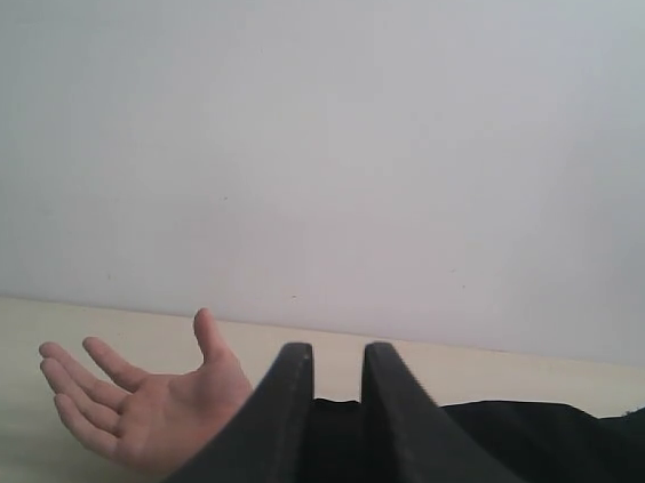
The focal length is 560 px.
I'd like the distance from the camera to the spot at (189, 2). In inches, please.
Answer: 25.1
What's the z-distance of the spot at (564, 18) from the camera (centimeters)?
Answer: 58.9
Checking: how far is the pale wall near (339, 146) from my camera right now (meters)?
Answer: 0.664
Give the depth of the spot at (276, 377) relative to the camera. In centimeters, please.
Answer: 9.9
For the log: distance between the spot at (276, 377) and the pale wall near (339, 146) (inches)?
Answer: 22.9
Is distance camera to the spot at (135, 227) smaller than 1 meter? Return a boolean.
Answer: true
